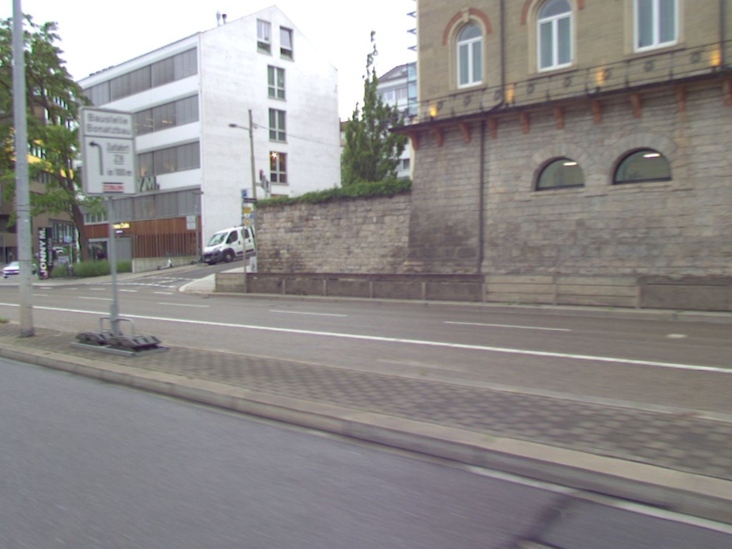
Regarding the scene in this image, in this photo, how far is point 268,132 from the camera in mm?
50560

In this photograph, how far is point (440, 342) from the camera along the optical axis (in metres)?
10.5

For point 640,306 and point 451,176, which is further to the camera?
point 451,176

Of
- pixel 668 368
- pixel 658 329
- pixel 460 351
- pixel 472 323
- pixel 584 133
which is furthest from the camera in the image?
pixel 584 133

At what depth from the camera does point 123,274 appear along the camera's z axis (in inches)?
1562

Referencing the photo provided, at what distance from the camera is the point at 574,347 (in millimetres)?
9840

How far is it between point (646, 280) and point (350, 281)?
31.4 feet

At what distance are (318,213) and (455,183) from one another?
7.25 meters

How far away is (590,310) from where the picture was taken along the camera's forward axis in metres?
15.9

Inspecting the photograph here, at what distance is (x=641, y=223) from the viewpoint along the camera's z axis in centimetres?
1903

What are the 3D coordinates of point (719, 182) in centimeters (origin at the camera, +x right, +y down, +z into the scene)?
(965, -245, 1770)

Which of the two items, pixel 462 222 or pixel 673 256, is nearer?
pixel 673 256

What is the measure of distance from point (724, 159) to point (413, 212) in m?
10.6

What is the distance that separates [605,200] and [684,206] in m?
2.24

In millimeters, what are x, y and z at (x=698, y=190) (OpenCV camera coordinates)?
(9244, -2279, 18035)

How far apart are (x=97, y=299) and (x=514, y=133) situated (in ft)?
50.0

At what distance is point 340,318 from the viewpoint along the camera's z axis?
14.6 meters

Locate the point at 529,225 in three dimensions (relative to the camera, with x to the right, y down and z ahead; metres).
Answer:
(5.40, -1.58, 21.36)

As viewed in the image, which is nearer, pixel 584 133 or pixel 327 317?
pixel 327 317

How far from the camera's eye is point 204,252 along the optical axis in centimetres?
4226

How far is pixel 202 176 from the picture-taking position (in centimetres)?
4622

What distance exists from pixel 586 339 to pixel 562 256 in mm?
10510

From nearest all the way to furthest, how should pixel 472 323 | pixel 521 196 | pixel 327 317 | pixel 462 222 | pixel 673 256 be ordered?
pixel 472 323
pixel 327 317
pixel 673 256
pixel 521 196
pixel 462 222
